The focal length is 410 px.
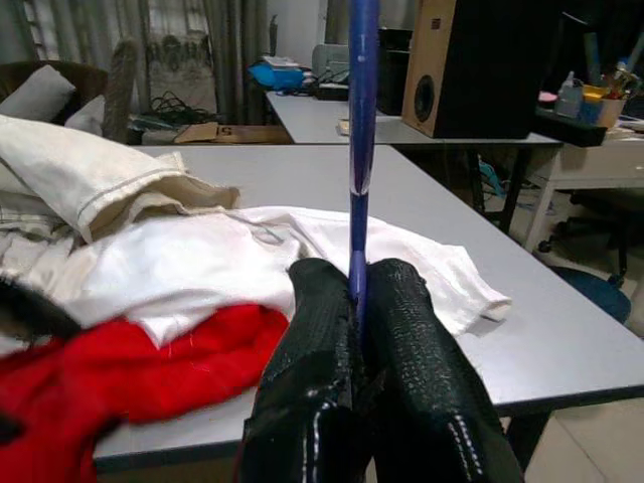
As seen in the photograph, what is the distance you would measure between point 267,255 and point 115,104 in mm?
1194

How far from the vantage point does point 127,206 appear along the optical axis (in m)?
0.35

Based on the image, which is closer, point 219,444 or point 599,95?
point 219,444

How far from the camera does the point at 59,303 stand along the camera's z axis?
0.948ft

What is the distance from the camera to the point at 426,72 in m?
0.97

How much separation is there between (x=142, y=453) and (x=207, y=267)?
0.14 metres

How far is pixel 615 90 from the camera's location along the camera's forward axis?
1.00 m

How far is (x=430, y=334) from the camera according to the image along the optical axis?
66 mm

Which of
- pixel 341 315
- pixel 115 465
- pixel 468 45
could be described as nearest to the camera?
pixel 341 315

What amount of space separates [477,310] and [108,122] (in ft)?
4.43

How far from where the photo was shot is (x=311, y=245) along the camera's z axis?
39.1 centimetres

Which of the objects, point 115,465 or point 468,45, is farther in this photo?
point 468,45

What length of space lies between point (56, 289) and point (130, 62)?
3.927 ft

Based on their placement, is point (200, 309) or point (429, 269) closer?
point (200, 309)

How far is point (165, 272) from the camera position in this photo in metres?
0.31

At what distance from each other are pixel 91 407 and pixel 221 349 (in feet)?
0.27

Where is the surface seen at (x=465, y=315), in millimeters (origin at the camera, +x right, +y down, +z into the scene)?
(124, 66, 353)

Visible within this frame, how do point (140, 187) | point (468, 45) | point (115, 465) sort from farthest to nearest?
point (468, 45)
point (140, 187)
point (115, 465)

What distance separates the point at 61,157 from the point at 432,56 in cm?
83.5

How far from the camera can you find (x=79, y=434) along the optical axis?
0.22m

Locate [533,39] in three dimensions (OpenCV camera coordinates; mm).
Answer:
(451, -426, 867)

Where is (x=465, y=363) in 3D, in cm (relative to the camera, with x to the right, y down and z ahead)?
(2.2, 1.9, 6.3)

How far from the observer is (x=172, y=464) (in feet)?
0.77
